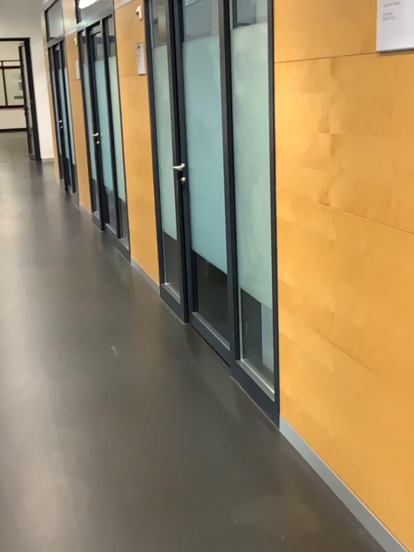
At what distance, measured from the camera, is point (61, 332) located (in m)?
4.51

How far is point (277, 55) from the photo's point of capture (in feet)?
8.56

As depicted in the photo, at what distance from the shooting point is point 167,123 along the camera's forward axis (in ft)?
15.8

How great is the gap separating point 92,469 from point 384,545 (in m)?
1.17

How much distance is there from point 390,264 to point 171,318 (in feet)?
8.84

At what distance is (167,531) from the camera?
2.54m

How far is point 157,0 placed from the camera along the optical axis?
15.5 feet

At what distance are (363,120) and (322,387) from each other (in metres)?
1.05

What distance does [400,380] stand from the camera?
7.17 feet

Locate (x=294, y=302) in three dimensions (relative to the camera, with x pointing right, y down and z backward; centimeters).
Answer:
(35, 10, -290)

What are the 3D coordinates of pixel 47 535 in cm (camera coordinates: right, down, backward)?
(-55, 89, -254)

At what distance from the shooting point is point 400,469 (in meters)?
2.24

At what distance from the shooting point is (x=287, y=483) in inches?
111

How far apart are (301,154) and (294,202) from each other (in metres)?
0.20

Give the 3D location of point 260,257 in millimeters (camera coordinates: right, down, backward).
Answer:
(248, -87, -3378)

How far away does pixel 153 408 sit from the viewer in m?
3.48

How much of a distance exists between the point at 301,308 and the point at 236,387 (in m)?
0.91
